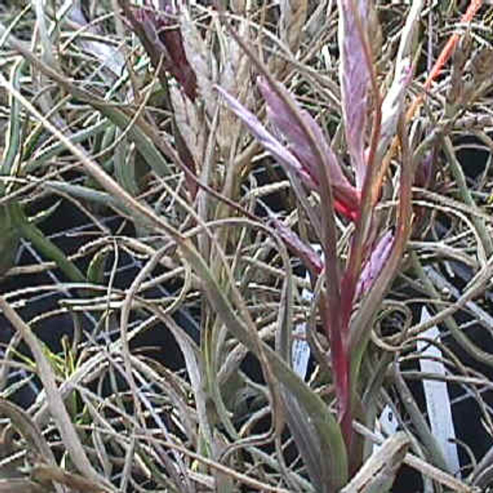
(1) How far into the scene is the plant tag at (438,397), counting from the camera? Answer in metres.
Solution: The depth is 1.088 metres.
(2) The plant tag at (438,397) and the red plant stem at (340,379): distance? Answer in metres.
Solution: The distance is about 0.193 metres.
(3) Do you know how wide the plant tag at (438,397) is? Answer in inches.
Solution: Probably around 0.6 inches.
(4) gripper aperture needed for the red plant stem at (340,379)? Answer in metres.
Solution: 0.008 metres, roughly.
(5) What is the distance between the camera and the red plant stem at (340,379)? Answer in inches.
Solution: It's 35.7 inches away.
